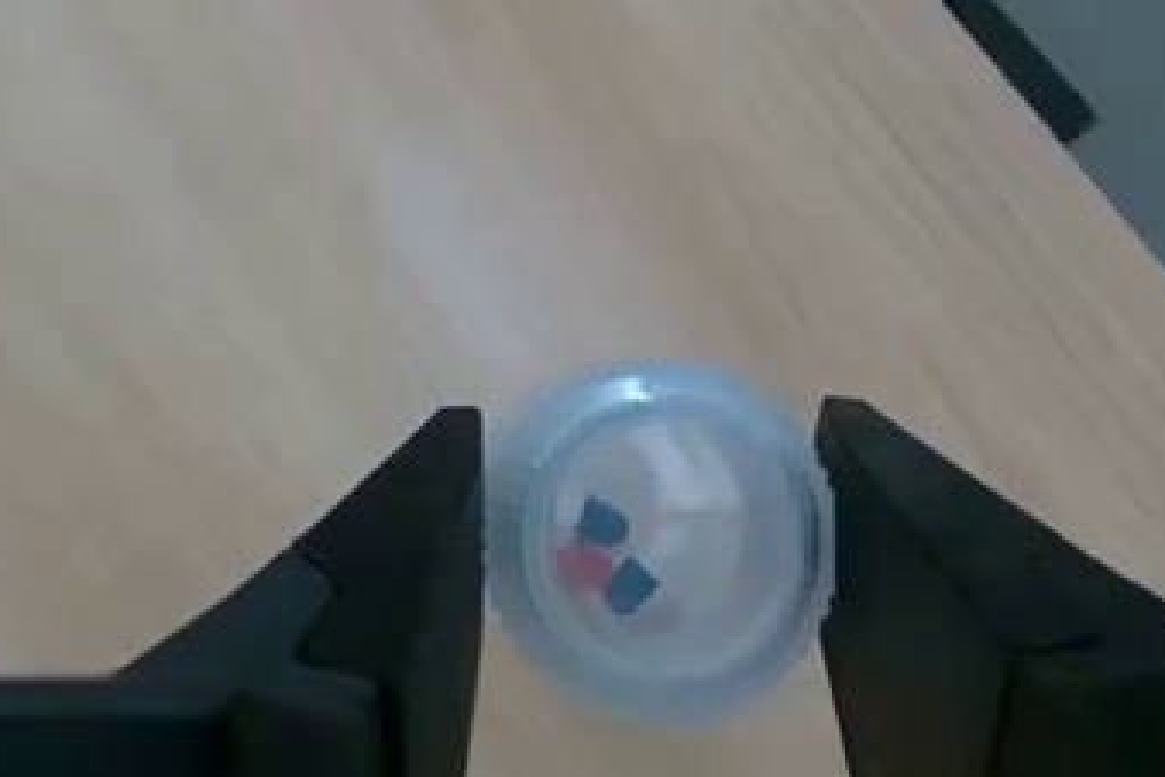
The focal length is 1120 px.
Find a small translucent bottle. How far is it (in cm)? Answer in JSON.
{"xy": [647, 544], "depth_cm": 9.4}
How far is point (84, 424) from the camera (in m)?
0.18
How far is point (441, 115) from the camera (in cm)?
19.5
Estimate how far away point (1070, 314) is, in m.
0.20
